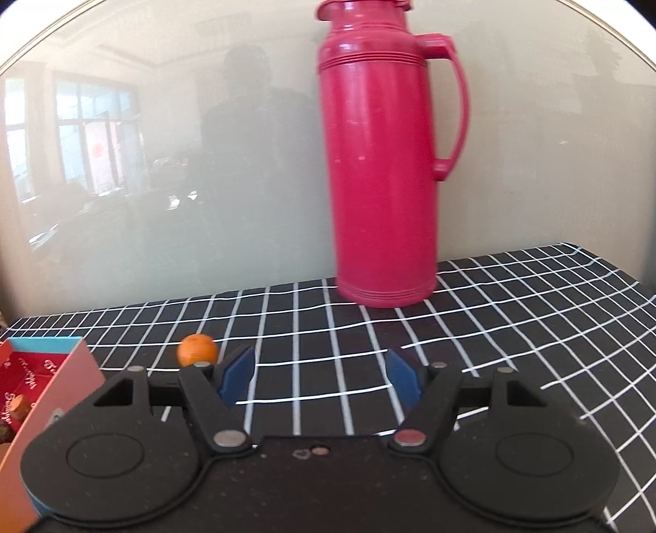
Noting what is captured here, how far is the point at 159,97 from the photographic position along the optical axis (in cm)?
32.8

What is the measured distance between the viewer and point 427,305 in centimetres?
33.7

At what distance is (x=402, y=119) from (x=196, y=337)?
290mm

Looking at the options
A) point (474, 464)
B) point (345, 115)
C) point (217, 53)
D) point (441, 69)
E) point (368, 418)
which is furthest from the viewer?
point (441, 69)

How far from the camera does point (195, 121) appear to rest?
1.153 feet

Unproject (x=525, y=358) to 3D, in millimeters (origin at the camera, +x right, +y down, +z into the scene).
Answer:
(190, 74, 232)

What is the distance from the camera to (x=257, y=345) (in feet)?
0.998

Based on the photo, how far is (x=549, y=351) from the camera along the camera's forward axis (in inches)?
9.08

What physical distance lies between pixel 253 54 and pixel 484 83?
340 millimetres

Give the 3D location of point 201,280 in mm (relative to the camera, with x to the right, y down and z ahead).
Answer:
(-185, 2, 445)

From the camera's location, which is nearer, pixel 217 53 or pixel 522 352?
pixel 522 352

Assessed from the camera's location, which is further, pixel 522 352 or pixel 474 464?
pixel 522 352

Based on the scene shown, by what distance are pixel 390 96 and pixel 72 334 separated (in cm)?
51.8

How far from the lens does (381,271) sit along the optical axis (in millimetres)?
332

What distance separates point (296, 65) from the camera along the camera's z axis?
33.2 cm

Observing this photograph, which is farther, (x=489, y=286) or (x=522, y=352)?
(x=489, y=286)

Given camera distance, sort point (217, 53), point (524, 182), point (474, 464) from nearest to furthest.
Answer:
point (474, 464) → point (217, 53) → point (524, 182)

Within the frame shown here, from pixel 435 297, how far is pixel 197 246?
33.7 cm

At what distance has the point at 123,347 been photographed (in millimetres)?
310

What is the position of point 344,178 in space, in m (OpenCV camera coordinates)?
(0.025, -0.107, 0.314)

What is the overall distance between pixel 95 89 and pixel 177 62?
0.485 ft

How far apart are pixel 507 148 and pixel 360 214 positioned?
0.303 m

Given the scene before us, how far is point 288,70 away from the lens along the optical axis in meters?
0.334
